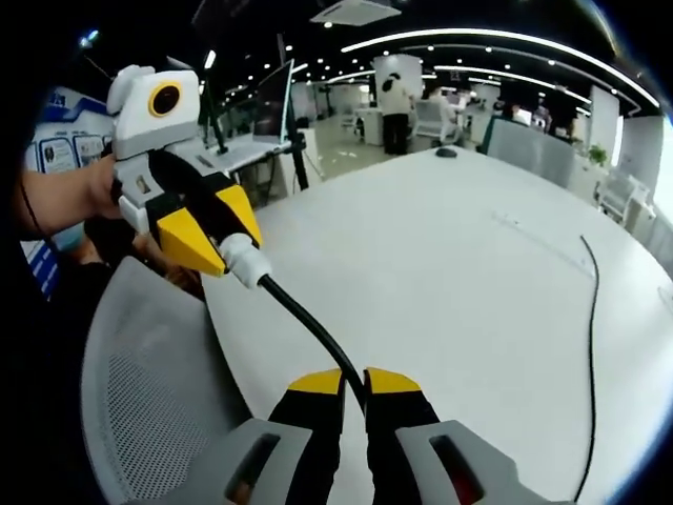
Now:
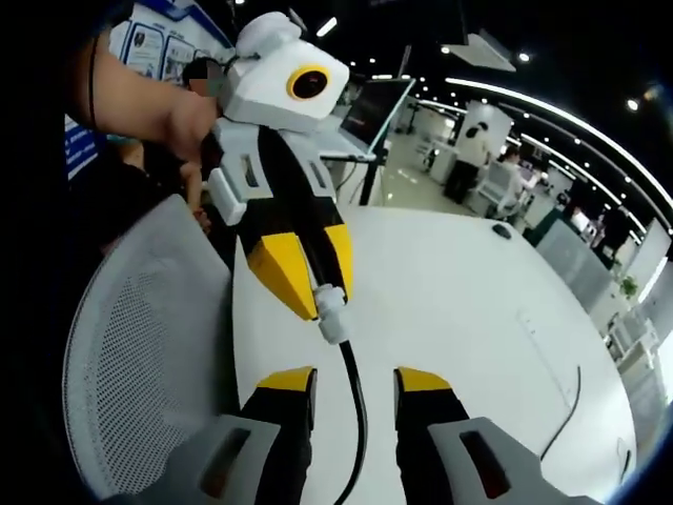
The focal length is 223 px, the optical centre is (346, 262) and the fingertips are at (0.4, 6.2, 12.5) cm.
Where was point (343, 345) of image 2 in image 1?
[264, 283]
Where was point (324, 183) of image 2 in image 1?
[211, 165]
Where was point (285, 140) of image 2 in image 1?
[172, 152]
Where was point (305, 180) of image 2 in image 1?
[193, 170]
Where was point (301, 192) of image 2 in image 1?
[191, 180]
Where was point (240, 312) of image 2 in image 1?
[224, 333]
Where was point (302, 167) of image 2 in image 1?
[189, 163]
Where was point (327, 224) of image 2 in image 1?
[218, 190]
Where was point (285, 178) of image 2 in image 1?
[174, 176]
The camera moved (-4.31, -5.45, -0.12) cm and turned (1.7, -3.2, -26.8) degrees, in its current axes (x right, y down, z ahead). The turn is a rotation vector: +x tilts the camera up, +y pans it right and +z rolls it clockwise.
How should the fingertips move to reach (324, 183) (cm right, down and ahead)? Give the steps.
In image 1: (211, 165)
Lens distortion: too large to triangulate
Estimated depth ≈ 14.4 cm
Right of the camera ≈ -1.5 cm
Down from the camera ≈ -5.3 cm
From the fingertips = (right, down, depth) − fingertips = (-1.5, -5.3, 14.4) − (0.4, 6.2, 12.5) = (-1.9, -11.5, 1.9) cm
Is that point where the fingertips would close? no
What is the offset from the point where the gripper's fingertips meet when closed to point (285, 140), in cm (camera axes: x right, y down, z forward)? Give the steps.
In image 1: (172, 152)
Lens distortion: too large to triangulate
Estimated depth ≈ 13.2 cm
Right of the camera ≈ -4.2 cm
Down from the camera ≈ -8.3 cm
From the fingertips = (right, down, depth) − fingertips = (-4.2, -8.3, 13.2) − (0.4, 6.2, 12.5) = (-4.6, -14.5, 0.7) cm
Is that point where the fingertips would close? no
